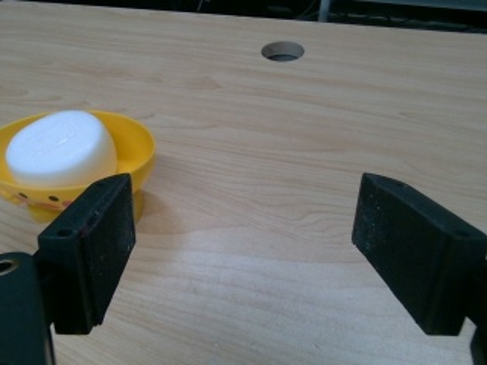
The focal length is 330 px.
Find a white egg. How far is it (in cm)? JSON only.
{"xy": [61, 151], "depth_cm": 20.3}
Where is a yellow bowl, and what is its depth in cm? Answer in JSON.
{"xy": [46, 201], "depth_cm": 20.0}
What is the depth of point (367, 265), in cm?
20.3
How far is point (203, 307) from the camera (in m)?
0.194
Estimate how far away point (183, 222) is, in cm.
23.5
